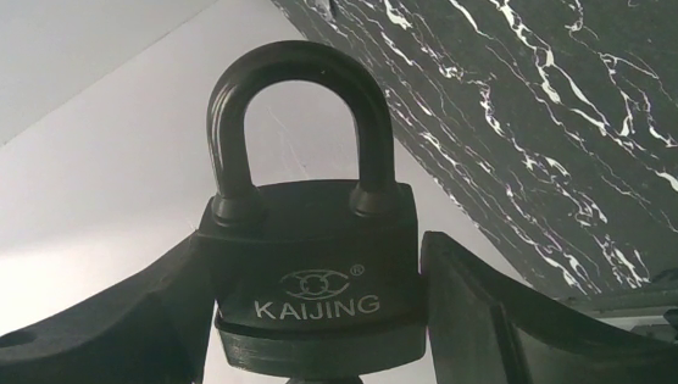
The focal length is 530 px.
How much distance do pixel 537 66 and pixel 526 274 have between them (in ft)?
1.257

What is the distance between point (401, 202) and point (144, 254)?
28.62 inches

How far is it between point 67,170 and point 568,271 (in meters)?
0.733

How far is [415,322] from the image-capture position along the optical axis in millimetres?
137

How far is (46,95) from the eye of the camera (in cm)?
81.7

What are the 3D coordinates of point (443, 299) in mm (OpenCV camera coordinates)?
(25, 26, 128)

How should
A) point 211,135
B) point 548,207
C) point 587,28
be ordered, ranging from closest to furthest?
point 211,135
point 587,28
point 548,207

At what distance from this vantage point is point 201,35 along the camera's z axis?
2.918 ft

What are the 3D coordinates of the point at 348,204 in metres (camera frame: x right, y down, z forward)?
(0.002, 0.003, 0.141)

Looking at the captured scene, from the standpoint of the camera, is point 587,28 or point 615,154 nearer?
point 587,28

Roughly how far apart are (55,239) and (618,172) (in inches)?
29.83

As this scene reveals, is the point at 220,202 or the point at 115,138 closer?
the point at 220,202

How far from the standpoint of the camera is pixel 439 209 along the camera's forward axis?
81.4cm

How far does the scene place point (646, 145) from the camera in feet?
1.222

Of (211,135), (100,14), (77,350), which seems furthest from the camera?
(100,14)

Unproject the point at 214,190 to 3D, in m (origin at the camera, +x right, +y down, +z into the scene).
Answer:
(-0.195, -0.002, 0.821)

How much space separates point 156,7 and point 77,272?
0.426m

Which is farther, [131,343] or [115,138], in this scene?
[115,138]

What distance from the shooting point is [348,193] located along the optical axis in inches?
5.68

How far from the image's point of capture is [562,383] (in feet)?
0.214

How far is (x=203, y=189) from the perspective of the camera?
0.821 m

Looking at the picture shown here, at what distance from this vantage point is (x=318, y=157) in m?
0.839

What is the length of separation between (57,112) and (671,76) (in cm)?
84.8
